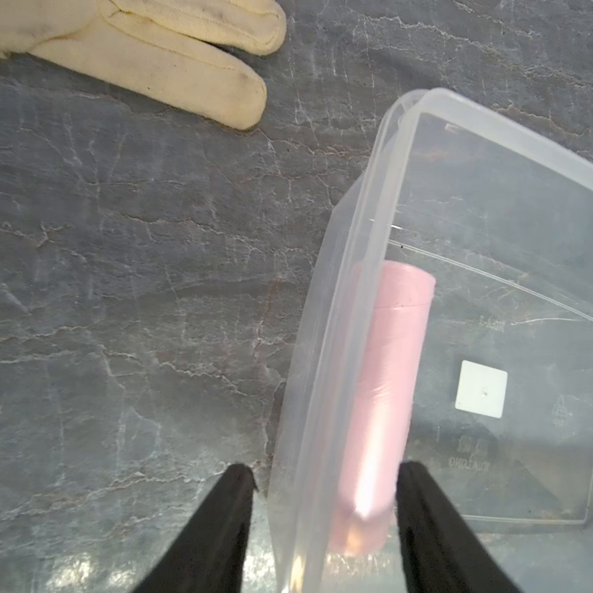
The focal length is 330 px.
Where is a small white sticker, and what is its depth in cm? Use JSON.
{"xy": [481, 390], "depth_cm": 22.9}
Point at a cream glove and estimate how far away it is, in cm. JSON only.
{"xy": [125, 42], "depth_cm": 16.0}
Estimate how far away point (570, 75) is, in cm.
27.7
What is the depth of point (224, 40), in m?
0.17
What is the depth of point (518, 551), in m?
0.23
